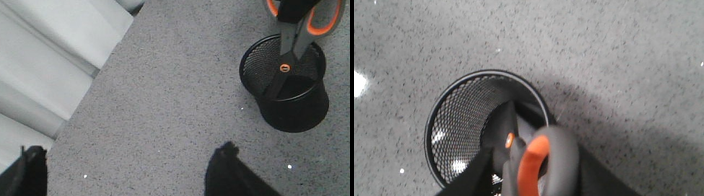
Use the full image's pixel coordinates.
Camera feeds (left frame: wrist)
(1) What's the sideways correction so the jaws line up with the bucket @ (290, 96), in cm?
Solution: Right 17.5 centimetres.
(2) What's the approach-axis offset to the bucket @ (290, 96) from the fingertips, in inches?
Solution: 9.6 inches.
